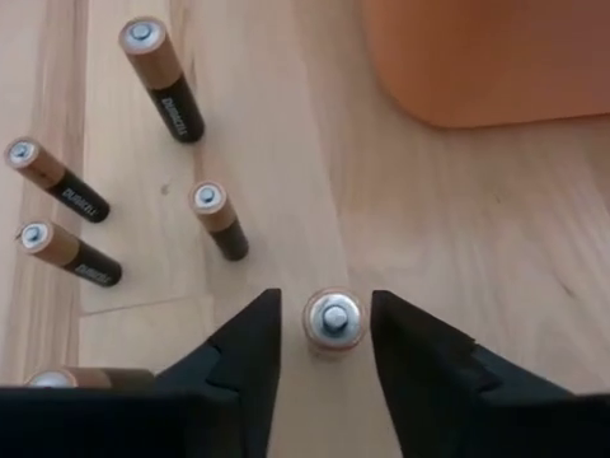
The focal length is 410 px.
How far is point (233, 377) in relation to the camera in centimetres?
6.0

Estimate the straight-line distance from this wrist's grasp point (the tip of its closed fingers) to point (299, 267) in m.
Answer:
0.031

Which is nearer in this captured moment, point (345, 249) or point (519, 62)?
point (519, 62)

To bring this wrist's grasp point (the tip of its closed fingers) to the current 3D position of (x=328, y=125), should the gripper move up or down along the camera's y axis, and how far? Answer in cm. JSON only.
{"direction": "up", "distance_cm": 5.9}

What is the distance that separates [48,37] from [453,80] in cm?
17.2

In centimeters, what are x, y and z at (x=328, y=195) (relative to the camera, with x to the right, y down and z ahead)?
(0.8, -1.2, 14.8)

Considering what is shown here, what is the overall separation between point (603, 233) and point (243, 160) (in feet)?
0.416

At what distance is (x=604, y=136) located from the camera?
0.503 feet

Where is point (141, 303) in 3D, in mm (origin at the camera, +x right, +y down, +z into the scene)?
(-55, 25, 136)

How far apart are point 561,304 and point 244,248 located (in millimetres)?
103

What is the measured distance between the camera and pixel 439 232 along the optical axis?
0.467 ft

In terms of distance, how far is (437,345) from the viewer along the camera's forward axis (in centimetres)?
7.3

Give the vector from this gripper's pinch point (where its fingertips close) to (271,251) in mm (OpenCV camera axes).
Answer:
(-18, -12, 32)

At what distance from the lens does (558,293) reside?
0.134m

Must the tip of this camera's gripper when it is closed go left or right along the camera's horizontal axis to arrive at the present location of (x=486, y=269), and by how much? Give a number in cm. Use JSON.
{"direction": "right", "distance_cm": 5.3}

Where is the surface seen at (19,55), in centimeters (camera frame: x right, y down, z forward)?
(-12.5, -7.6, 17.4)

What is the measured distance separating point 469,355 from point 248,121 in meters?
0.121

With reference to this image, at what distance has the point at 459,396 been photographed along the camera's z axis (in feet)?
0.206

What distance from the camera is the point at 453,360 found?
2.65 inches

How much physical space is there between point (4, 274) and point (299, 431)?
115 millimetres

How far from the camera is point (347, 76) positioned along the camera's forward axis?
0.166 m

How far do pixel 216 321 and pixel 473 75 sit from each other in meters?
0.108

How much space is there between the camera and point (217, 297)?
0.446 feet

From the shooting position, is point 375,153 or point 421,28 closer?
point 421,28
